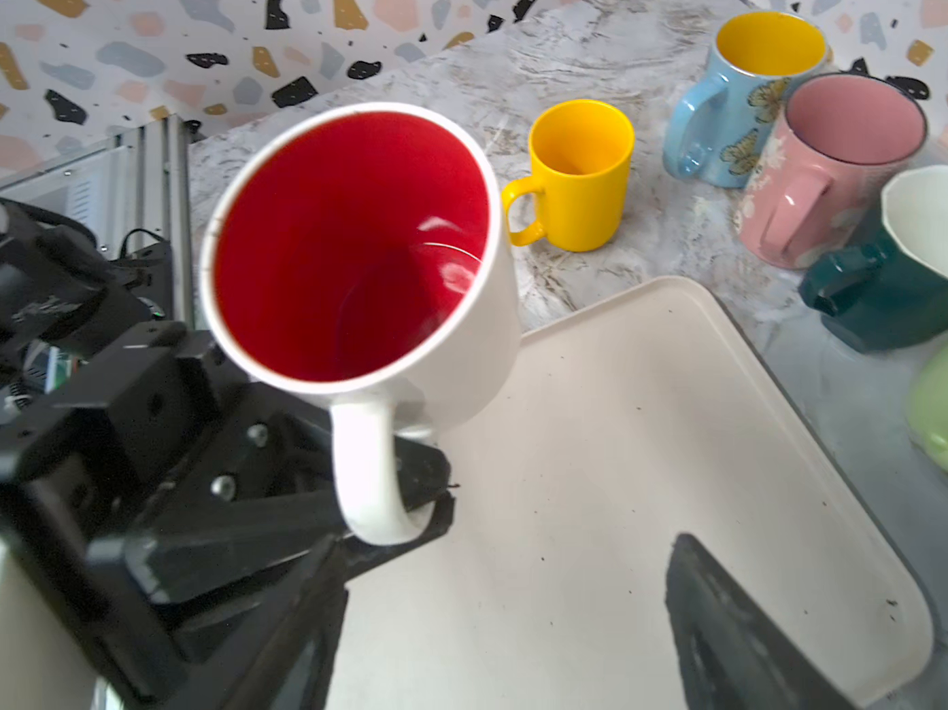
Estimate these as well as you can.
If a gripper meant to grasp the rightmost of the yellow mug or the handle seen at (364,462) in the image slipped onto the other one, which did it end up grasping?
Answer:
the handle
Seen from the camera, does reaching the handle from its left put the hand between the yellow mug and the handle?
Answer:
no
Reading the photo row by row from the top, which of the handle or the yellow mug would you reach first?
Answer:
the yellow mug
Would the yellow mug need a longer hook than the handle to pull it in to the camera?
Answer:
yes
